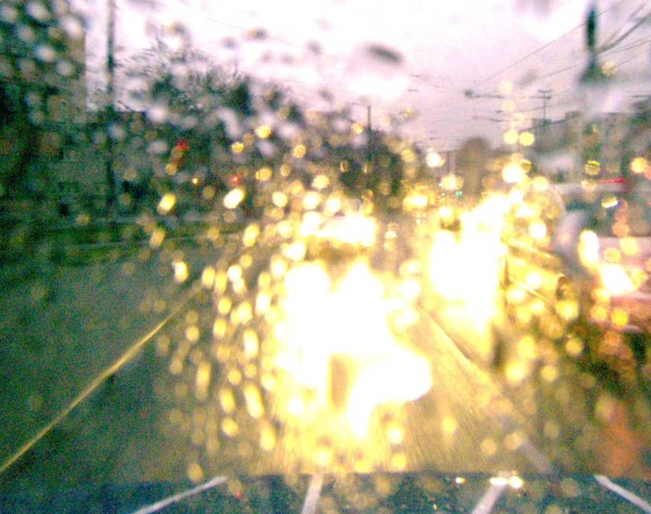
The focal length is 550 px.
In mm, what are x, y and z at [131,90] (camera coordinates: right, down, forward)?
(-9113, -7844, 25069)

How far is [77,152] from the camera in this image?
49.6m

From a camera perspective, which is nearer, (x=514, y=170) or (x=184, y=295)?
(x=184, y=295)

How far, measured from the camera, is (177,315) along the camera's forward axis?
25.7 feet

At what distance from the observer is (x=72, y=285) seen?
395 inches

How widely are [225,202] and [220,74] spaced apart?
28.2m

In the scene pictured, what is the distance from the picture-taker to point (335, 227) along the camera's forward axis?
546 inches

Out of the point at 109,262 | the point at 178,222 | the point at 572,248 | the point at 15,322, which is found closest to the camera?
the point at 572,248

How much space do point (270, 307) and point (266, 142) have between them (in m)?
42.4

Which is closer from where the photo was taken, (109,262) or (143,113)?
(109,262)

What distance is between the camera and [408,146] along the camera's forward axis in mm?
56842

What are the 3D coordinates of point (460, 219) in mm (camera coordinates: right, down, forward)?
(6051, -1723, 24697)

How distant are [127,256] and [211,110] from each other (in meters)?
10.7

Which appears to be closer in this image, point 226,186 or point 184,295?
point 184,295

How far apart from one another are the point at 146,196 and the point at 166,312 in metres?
44.5

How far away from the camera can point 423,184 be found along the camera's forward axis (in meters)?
60.2

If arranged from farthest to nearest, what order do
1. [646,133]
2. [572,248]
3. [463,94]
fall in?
[463,94] → [646,133] → [572,248]

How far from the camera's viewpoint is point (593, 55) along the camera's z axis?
1273 centimetres

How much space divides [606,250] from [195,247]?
13100mm

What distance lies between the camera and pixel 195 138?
24788 millimetres

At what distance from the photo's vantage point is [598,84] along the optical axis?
12.8 meters

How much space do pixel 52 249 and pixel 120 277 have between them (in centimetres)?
606

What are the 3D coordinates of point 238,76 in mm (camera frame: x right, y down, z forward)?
(-4111, -8545, 25215)
